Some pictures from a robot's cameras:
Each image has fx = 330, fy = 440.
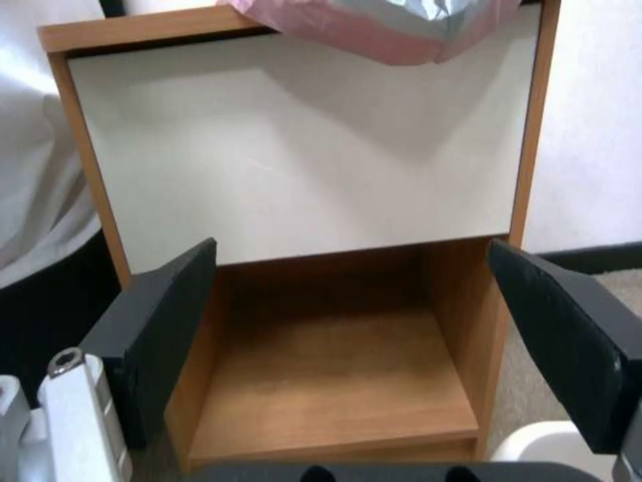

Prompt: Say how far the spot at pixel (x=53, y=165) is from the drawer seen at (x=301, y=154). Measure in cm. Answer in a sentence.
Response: The straight-line distance between the spot at pixel (x=53, y=165) and the drawer seen at (x=301, y=154) is 23.9cm.

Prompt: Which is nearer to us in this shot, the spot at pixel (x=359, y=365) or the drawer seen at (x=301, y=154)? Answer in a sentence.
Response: Of the drawer seen at (x=301, y=154) and the spot at pixel (x=359, y=365), the one nearer the lens is the drawer seen at (x=301, y=154).

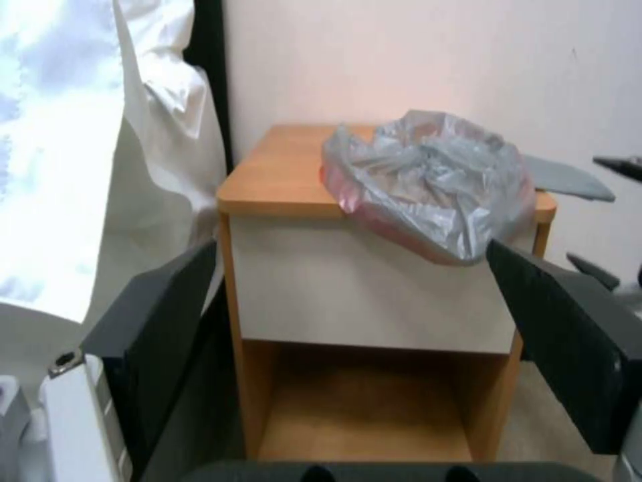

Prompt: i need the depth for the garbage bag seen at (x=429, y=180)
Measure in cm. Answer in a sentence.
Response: The garbage bag seen at (x=429, y=180) has a depth from the camera of 35.8cm.

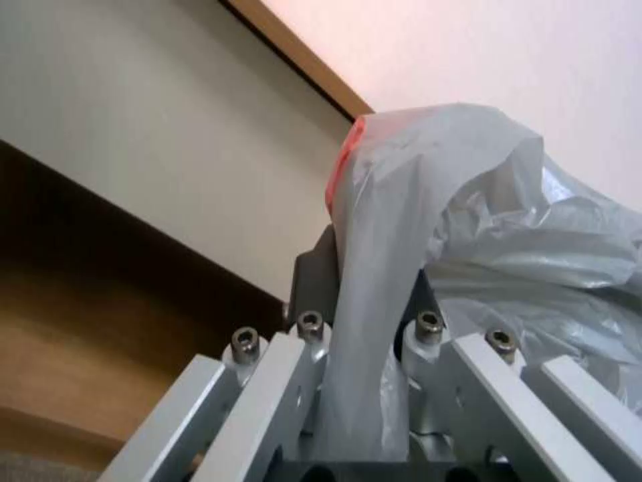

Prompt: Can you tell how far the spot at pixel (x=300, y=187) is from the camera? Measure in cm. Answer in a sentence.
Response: From the lens, the spot at pixel (x=300, y=187) is about 27.9cm away.

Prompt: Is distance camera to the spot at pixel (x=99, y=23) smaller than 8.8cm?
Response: No.

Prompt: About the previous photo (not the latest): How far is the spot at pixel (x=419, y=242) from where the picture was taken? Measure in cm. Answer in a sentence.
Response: The picture puts the spot at pixel (x=419, y=242) at a depth of 32.2cm.

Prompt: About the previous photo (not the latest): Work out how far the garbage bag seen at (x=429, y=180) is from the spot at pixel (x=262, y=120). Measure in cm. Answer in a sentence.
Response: From the garbage bag seen at (x=429, y=180) to the spot at pixel (x=262, y=120) it is 42.5cm.

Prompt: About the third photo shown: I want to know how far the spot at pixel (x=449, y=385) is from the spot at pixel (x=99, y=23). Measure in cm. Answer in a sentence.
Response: The straight-line distance between the spot at pixel (x=449, y=385) and the spot at pixel (x=99, y=23) is 25.4cm.

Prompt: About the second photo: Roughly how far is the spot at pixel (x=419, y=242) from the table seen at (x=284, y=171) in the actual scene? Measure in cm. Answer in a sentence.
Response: The direct distance between the spot at pixel (x=419, y=242) and the table seen at (x=284, y=171) works out to 20.7cm.

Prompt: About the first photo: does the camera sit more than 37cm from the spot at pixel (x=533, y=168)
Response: No.

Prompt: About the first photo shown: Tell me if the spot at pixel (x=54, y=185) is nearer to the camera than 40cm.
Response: Yes.

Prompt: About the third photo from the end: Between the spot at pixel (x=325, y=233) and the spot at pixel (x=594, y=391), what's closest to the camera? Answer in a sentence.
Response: From the camera's viewpoint, the closer of the spot at pixel (x=325, y=233) and the spot at pixel (x=594, y=391) is the spot at pixel (x=594, y=391).

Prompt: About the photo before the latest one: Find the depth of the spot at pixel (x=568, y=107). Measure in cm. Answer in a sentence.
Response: The spot at pixel (x=568, y=107) appears at a camera distance of 61.8cm.

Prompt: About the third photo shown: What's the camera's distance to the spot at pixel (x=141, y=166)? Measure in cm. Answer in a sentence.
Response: The distance from the camera to the spot at pixel (x=141, y=166) is 24.7cm.

